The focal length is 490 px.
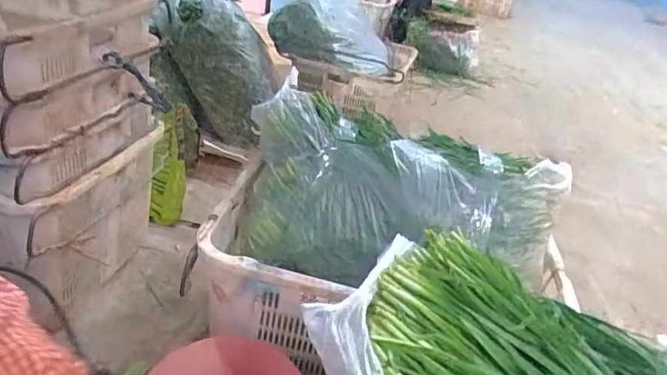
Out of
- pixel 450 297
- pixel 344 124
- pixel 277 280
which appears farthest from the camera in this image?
pixel 344 124

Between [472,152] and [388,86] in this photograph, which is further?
[388,86]

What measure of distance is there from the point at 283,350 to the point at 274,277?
7.23 inches

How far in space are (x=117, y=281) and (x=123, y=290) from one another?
0.110 feet

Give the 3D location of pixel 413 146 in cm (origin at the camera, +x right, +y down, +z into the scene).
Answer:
(16.1, -8.2, 100.3)

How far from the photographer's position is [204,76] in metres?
1.812

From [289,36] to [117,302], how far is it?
123.1 cm

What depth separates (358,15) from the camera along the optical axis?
2.097 metres

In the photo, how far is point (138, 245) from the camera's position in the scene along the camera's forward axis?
132.3 centimetres

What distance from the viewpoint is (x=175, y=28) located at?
1.730 m

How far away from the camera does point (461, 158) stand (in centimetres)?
104.0

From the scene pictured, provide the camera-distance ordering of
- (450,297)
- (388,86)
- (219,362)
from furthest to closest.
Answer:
(388,86)
(219,362)
(450,297)

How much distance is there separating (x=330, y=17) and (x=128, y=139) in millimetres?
1177

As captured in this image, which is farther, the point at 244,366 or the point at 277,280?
the point at 244,366

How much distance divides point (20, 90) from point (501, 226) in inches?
34.38

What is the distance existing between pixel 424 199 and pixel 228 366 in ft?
1.646

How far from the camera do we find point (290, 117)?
3.266 feet

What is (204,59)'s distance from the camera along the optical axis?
177.5 centimetres

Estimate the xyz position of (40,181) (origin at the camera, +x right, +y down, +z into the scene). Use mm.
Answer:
(-506, -10, 836)

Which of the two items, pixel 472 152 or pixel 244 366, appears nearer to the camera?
pixel 244 366

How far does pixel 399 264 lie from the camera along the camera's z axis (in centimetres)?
59.9

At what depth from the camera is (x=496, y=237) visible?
3.157 feet

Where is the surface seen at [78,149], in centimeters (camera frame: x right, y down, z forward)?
(-48.4, -7.2, 92.6)
